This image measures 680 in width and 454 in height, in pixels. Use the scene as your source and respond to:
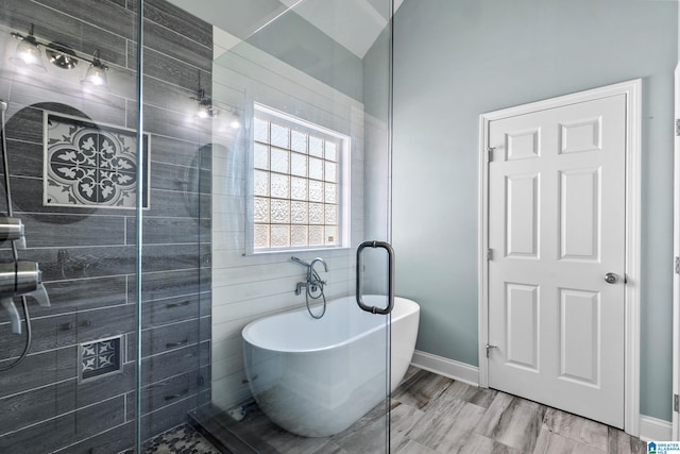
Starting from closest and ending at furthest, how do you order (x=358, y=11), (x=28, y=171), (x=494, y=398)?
(x=28, y=171) → (x=358, y=11) → (x=494, y=398)

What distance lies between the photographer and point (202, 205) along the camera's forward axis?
1513mm

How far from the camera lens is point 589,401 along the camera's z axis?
1.96 meters

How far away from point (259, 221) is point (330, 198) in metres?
0.35

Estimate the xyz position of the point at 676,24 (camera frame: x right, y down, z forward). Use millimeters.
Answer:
(1836, -1102, 1715)

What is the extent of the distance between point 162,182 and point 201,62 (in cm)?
63

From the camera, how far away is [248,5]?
5.25 feet

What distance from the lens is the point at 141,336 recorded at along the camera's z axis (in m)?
1.40

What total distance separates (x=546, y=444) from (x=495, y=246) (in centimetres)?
122

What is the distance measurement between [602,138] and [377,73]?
155 cm

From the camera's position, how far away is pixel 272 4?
1.53m

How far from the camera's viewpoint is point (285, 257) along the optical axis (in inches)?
56.0

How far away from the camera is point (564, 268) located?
206 centimetres

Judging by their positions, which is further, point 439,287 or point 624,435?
point 439,287

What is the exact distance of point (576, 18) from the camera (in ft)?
6.70

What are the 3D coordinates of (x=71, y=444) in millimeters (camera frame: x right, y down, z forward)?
(-1089, 885, 1275)

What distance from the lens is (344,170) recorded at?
1.38 m

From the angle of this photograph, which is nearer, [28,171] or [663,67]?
[28,171]

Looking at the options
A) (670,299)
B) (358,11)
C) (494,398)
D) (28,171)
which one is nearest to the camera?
(28,171)

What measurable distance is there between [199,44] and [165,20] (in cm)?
16

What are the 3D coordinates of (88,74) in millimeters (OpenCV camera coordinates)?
(-1045, -632, 1307)

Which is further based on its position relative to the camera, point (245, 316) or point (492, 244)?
point (492, 244)

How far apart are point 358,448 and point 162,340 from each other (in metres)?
0.99
